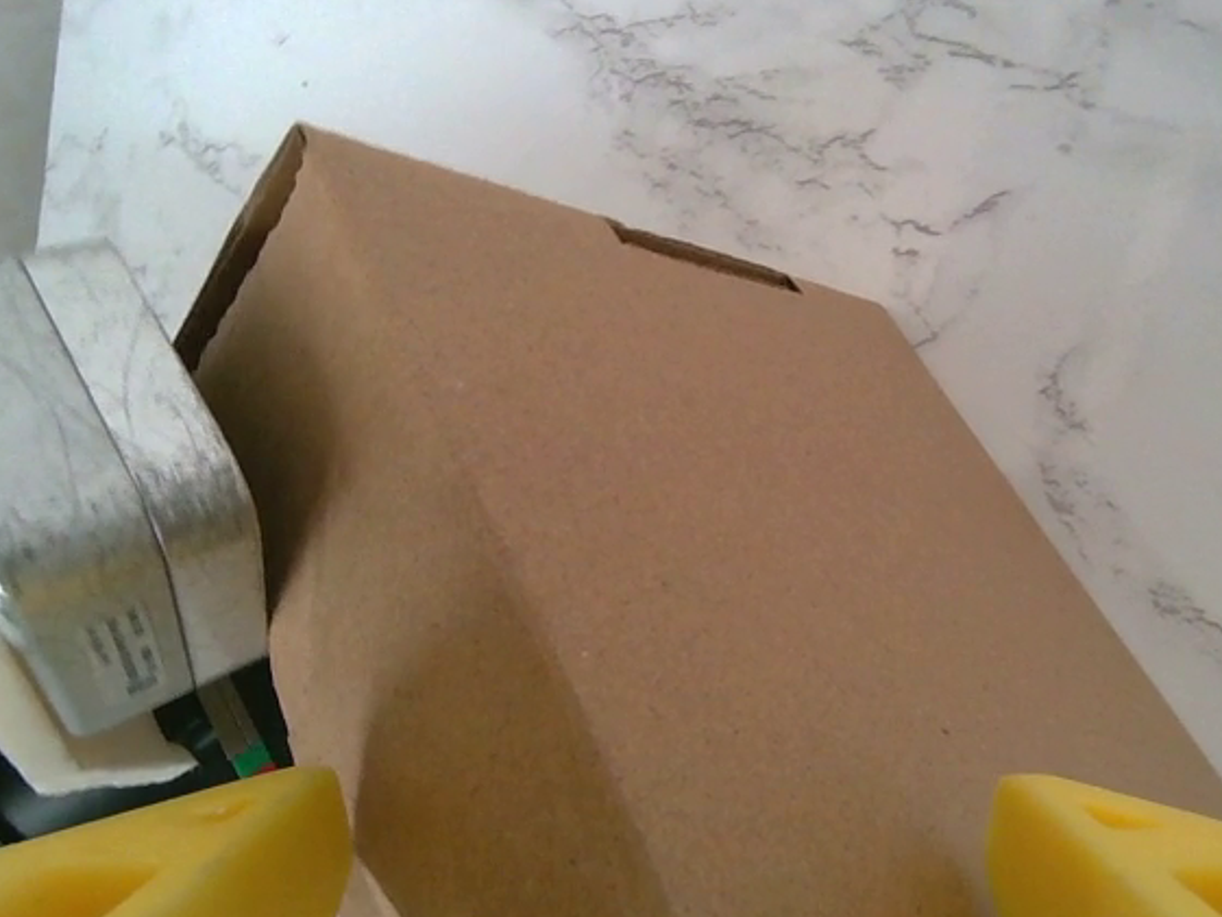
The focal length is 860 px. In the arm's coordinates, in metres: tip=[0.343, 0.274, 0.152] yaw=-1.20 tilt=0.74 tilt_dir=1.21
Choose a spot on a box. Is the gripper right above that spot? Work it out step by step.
Box: pixel (687, 606)
Where the gripper would land: (667, 812)
Offset right in the image: about 0.001 m
Offset up in the image: about 0.022 m
Image right, in the arm's axes = (cos(yaw), sin(yaw)) = (cos(-1.20), sin(-1.20)) = (0.362, -0.932)
Image up, in the arm's axes = (-sin(yaw), cos(yaw)) = (0.932, 0.362)
Move = offset right * image right + offset up * image up = 0.001 * (0.362, -0.932) + 0.022 * (0.932, 0.362) = (0.021, 0.007) m
New position = tip + move = (0.343, 0.274) + (0.021, 0.007) = (0.364, 0.281) m
Distance to move = sqrt(0.021^2 + 0.007^2) = 0.022 m
Lined up (within 0.02 m)? 0.022 >= 0.02, so no
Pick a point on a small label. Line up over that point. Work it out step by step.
Small label: pixel (125, 654)
Where the gripper would land: (667, 812)
Offset right in the image: about -0.048 m
Offset up in the image: about 0.017 m
Image right, in the arm's axes = (cos(yaw), sin(yaw)) = (cos(-1.20), sin(-1.20)) = (0.362, -0.932)
Image up, in the arm's axes = (-sin(yaw), cos(yaw)) = (0.932, 0.362)
Move = offset right * image right + offset up * image up = -0.048 * (0.362, -0.932) + 0.017 * (0.932, 0.362) = (-0.002, 0.051) m
New position = tip + move = (0.343, 0.274) + (-0.002, 0.051) = (0.341, 0.325) m
Distance to move = sqrt((-0.002)^2 + 0.051^2) = 0.051 m
Lined up already (within 0.02 m)? 0.051 >= 0.02, so no
